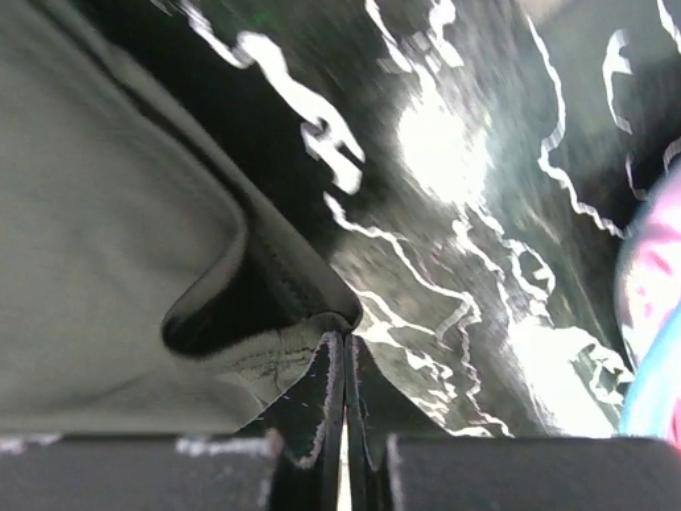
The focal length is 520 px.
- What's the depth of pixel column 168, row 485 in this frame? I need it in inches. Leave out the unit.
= 1.2
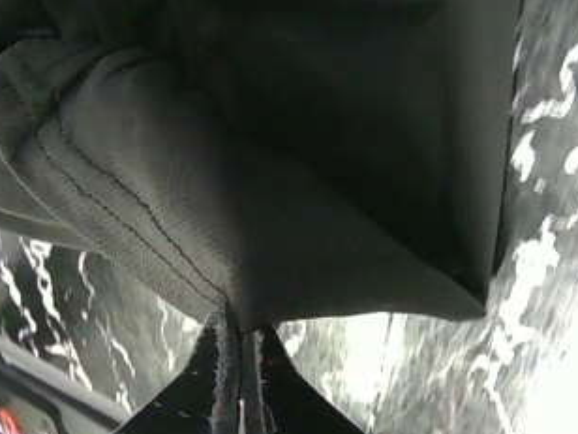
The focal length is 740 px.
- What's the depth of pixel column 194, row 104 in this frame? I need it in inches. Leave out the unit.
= 8.4
